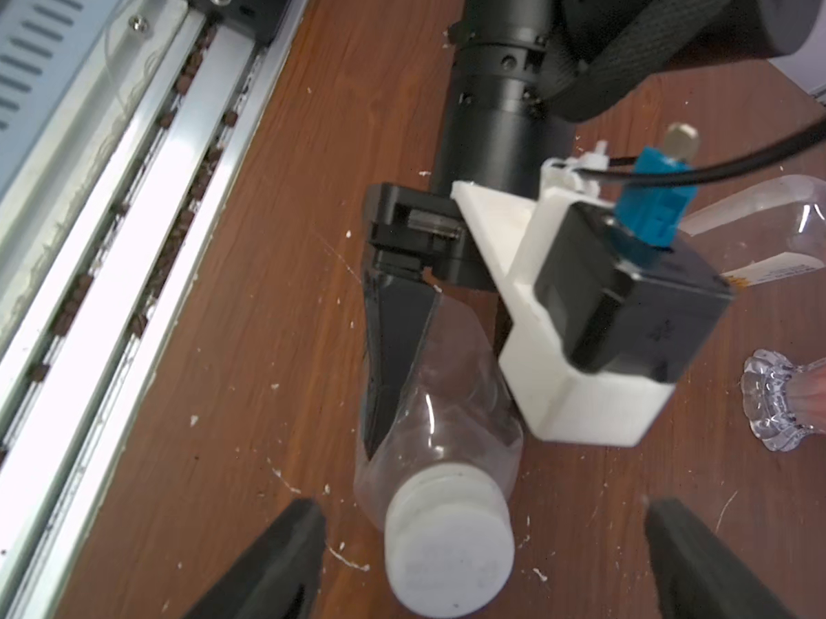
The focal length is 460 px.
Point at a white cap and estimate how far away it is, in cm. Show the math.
Position in the image: (446, 522)
Endpoints: (385, 541), (513, 541)
Span in pixels = 513 - 385 = 128 px
Physical span ≈ 4.0 cm
Distance = focal length * physical span / span in pixels = 460 * 4.0 / 128 = 14.4 cm
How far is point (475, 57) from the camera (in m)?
0.180
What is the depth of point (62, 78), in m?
0.262
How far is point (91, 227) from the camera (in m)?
0.252
